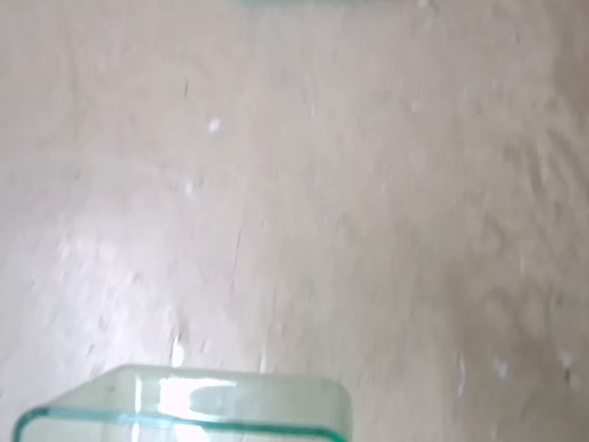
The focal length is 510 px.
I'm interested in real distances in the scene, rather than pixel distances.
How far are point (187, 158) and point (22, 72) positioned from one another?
0.059 meters

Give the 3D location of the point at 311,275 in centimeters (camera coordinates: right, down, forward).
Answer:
(0.6, 1.6, 16.3)

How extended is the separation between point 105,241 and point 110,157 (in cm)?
2.5

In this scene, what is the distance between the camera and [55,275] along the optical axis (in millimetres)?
170

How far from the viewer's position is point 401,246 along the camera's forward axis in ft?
0.525

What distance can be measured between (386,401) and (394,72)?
0.317 ft

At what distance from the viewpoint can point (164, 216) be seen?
0.548ft

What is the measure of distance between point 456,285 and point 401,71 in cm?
6.6

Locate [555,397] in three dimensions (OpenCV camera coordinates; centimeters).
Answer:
(8.2, 5.1, 15.5)

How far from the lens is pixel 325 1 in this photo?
163 millimetres

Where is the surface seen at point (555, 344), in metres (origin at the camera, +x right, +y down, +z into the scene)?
(0.082, 0.036, 0.155)

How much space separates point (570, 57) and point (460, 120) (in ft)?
0.131

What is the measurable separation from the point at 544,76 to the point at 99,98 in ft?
0.467

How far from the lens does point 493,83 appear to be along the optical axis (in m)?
0.158

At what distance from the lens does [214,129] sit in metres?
0.166

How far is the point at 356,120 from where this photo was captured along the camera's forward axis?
0.162 m

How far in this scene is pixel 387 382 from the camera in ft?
0.525

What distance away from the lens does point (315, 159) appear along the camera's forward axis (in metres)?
0.163
